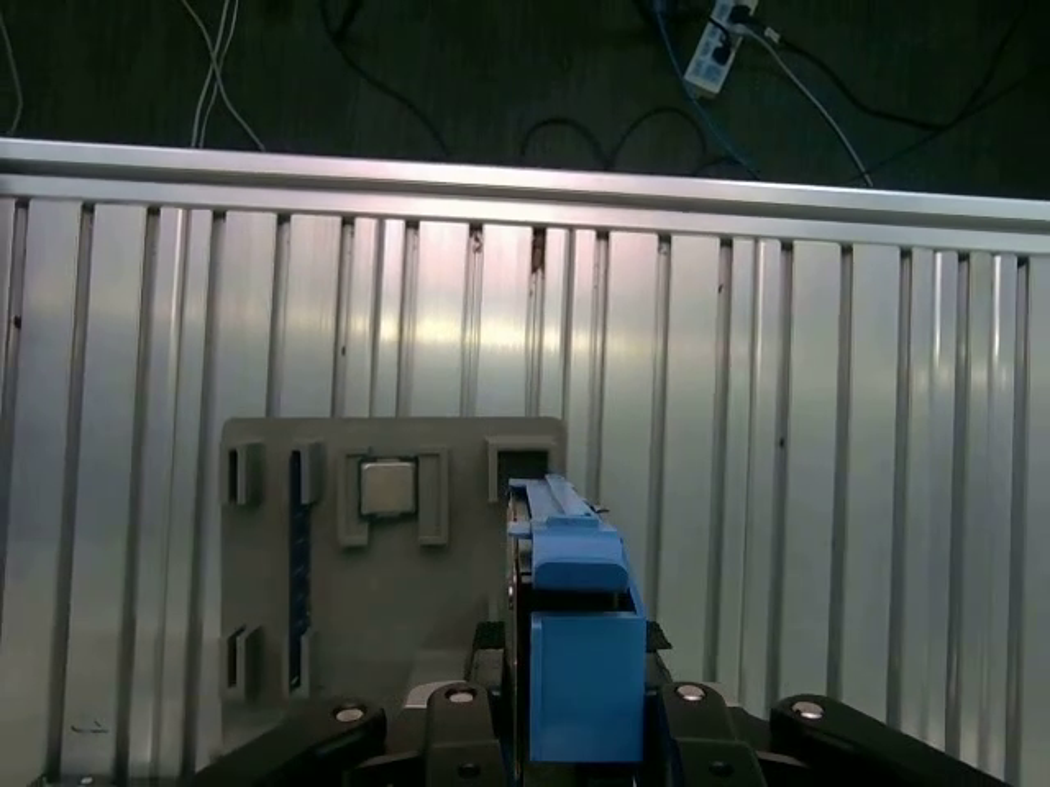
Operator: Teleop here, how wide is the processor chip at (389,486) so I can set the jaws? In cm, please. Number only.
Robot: 3.1
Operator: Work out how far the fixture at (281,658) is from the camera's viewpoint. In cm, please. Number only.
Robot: 38.2
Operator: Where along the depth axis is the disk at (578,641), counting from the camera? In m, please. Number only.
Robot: 0.116
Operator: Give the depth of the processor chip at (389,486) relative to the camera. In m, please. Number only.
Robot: 0.385
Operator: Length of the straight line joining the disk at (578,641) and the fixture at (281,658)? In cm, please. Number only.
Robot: 32.5
